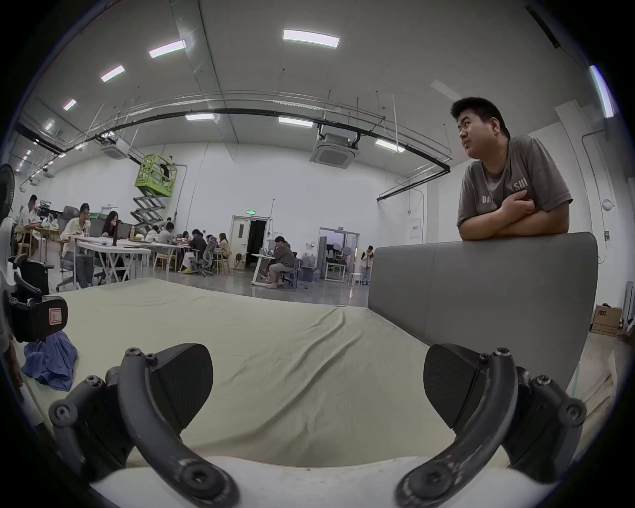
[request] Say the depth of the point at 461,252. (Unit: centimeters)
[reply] 63.3 centimeters
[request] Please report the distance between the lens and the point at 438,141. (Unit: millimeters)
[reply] 4830 millimeters
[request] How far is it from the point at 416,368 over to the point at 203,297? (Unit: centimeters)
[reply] 127.4 centimeters
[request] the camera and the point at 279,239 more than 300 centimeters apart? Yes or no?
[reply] Yes
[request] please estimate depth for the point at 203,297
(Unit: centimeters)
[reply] 110.8 centimeters
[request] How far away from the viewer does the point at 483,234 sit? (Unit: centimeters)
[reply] 52.3 centimeters
